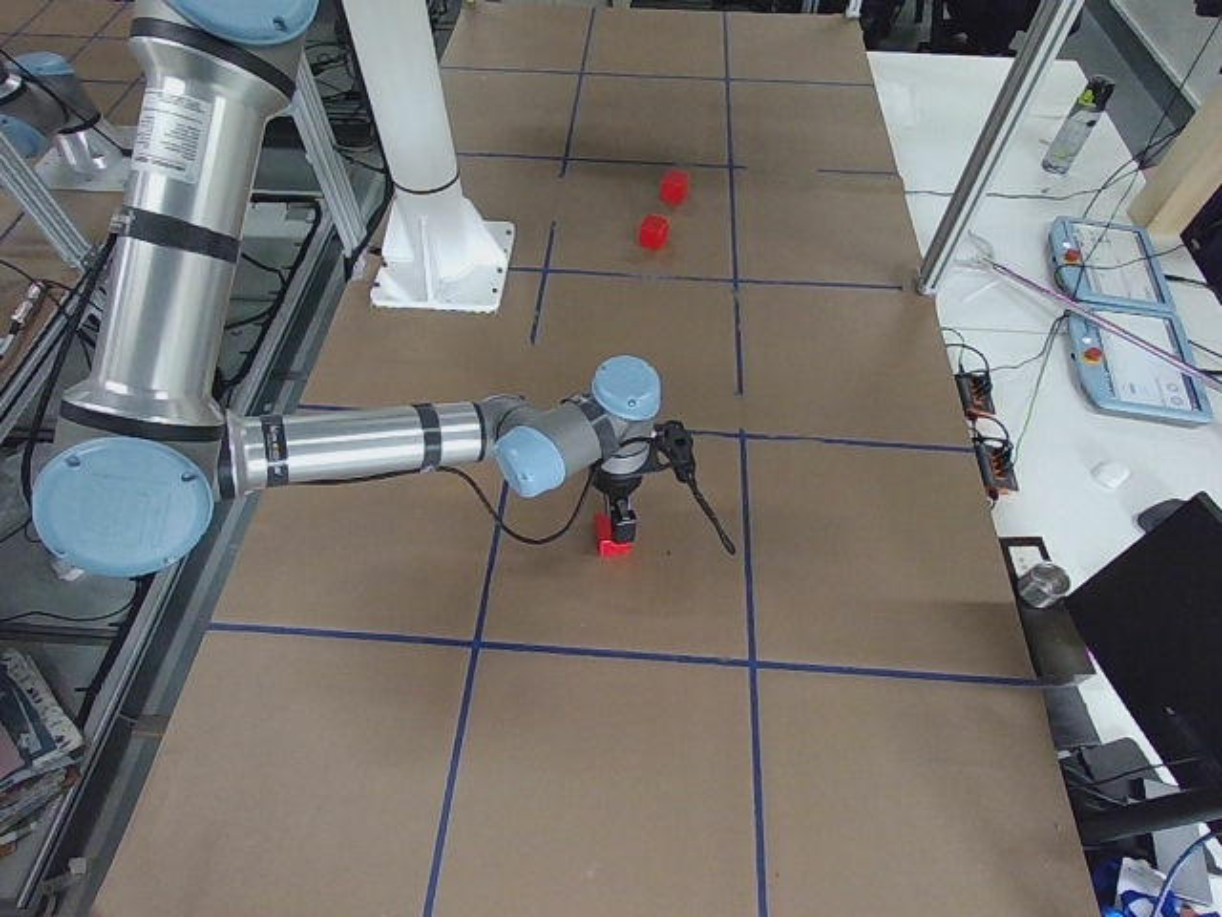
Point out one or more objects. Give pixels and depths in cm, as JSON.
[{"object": "clear water bottle", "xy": [1075, 130], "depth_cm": 178.4}, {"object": "grabber stick tool", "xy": [1190, 363], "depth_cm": 141.9}, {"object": "steel cup", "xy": [1043, 585], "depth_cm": 108.5}, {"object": "orange black connector box two", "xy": [993, 453], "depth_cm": 129.7}, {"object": "aluminium frame post", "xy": [1049, 31], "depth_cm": 102.0}, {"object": "orange black connector box one", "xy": [974, 386], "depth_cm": 138.7}]
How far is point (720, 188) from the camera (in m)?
1.646
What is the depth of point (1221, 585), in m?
0.759
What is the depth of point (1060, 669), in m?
1.045
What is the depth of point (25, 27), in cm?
215.1
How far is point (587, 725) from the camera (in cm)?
95.9
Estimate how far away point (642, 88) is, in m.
1.892
